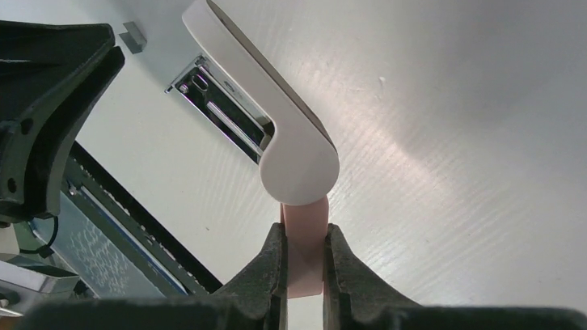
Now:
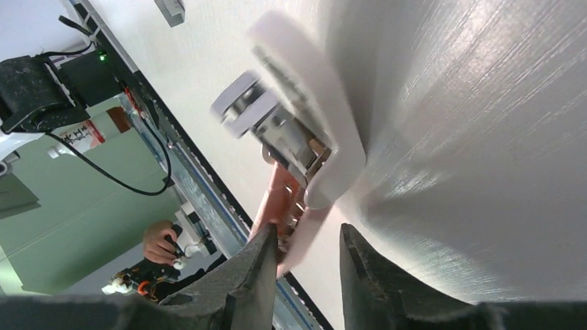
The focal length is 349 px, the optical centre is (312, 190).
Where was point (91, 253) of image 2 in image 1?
out of view
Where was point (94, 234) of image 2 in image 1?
out of view
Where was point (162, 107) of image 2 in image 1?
[71, 148]
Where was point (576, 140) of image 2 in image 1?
[402, 70]
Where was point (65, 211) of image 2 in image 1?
out of view
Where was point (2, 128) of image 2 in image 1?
out of view
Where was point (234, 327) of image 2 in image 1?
on the gripper
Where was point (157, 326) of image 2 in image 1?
on the gripper
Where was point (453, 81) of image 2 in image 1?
[350, 55]
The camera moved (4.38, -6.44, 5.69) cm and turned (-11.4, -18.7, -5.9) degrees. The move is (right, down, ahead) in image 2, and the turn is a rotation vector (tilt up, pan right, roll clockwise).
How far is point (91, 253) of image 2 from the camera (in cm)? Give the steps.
Match in image 1: out of view, so can't triangulate
Depth ≈ 198.4 cm
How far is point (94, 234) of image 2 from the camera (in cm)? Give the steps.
Match in image 1: out of view, so can't triangulate
Depth ≈ 193.8 cm
